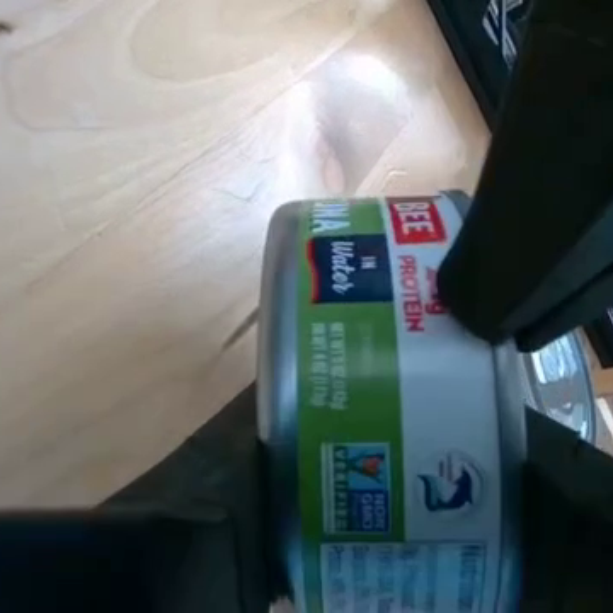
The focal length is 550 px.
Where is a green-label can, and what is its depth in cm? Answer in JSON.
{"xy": [390, 392], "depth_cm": 6.8}
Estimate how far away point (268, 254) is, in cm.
8.2
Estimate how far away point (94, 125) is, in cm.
10.2
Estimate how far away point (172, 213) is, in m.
0.11
